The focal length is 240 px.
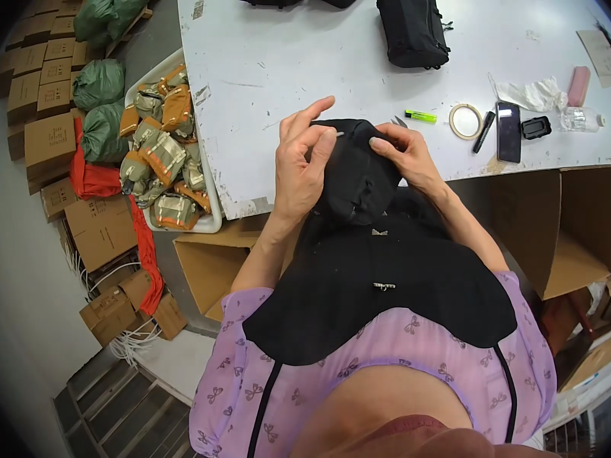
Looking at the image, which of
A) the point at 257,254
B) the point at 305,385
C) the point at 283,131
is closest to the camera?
the point at 305,385

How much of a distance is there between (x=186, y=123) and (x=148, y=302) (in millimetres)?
2878

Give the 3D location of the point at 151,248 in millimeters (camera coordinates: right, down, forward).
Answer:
(-1964, 249, 2516)

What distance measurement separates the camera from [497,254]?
0.934ft

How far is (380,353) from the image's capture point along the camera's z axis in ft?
0.526

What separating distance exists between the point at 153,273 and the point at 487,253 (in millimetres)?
3441

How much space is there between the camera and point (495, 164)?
17.65 inches

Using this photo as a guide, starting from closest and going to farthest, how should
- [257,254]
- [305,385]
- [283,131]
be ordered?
[305,385] → [283,131] → [257,254]

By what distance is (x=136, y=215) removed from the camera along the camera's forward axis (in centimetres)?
245.7

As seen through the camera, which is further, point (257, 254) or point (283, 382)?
point (257, 254)

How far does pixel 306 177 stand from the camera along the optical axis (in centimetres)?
24.3

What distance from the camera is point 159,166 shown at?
0.782 m

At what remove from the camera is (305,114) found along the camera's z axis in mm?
253

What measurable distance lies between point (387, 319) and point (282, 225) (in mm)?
158

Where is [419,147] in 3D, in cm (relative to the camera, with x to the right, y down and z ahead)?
(15.4, -11.1, 27.8)

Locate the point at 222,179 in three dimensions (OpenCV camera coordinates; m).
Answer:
(-0.293, -0.171, 0.776)

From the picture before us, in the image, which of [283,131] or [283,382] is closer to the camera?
[283,382]

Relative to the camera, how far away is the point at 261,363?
0.593ft

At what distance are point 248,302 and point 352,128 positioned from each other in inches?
10.74

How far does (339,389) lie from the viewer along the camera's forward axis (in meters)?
0.146

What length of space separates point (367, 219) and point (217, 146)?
622mm

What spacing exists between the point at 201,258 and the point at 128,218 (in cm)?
217.0
